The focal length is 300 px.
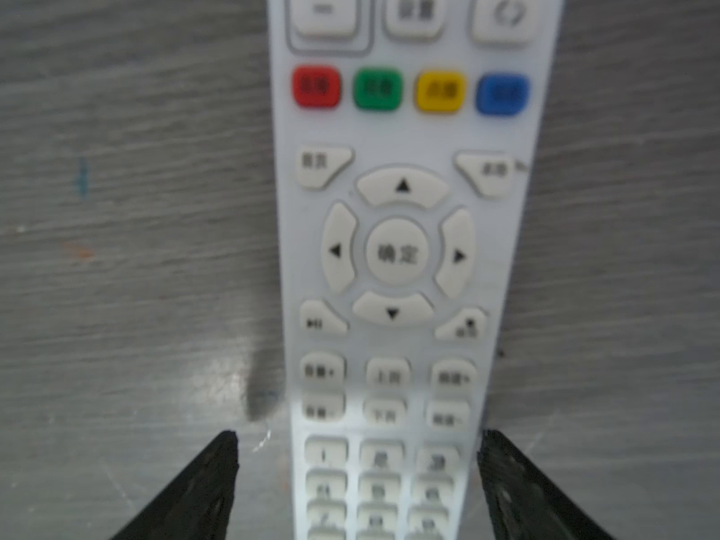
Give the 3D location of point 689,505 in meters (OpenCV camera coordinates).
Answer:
(0.121, 0.080, 0.109)

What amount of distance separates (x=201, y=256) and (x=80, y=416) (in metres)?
0.077

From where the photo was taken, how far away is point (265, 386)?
0.319ft

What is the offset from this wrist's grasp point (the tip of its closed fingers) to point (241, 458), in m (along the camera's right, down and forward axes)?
(-0.042, 0.012, 0.015)

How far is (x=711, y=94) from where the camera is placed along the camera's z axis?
0.217 feet

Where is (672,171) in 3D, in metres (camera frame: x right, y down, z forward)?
(0.074, -0.022, 0.071)

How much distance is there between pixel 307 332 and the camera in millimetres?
66

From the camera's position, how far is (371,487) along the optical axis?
0.257 feet

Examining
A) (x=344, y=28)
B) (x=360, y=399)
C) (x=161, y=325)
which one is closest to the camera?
(x=344, y=28)

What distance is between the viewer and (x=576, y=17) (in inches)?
2.44

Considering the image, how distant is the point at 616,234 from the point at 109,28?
127 mm

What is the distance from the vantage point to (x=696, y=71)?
0.212 ft

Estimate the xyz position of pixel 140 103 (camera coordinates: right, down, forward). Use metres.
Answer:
(-0.051, -0.036, 0.071)

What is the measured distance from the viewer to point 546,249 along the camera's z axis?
0.258 ft

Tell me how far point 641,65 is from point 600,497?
0.425 ft

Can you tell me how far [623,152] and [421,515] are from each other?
0.099 metres

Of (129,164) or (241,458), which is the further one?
(241,458)

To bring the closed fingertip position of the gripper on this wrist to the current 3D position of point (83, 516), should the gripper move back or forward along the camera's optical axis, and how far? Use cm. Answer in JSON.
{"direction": "forward", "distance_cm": 3.0}

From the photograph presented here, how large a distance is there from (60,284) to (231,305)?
0.162 ft

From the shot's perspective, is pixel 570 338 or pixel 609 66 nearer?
pixel 609 66

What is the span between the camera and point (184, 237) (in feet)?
0.267

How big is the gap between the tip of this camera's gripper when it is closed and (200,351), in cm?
5.6

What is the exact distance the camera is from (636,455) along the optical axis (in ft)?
0.333

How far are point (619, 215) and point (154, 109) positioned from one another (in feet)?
0.377

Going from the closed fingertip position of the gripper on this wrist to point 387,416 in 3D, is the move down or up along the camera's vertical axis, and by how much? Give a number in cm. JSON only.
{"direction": "up", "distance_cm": 1.9}

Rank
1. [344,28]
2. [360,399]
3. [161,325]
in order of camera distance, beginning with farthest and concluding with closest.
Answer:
[161,325]
[360,399]
[344,28]

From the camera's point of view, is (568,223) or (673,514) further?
(673,514)
